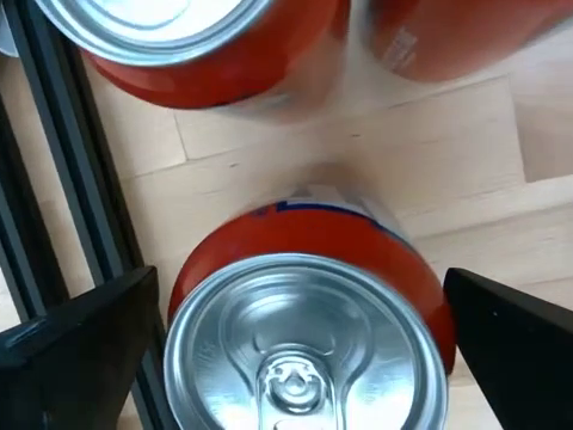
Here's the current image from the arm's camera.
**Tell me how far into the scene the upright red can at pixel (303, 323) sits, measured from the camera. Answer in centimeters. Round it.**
8 centimeters.

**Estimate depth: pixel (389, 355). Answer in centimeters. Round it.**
Around 8 centimeters.

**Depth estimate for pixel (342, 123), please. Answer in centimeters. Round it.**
Its depth is about 18 centimeters.

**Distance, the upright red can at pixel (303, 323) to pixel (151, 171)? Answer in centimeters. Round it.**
Estimated: 15 centimeters.

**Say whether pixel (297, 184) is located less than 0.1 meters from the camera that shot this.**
no

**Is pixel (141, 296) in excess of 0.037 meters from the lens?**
yes

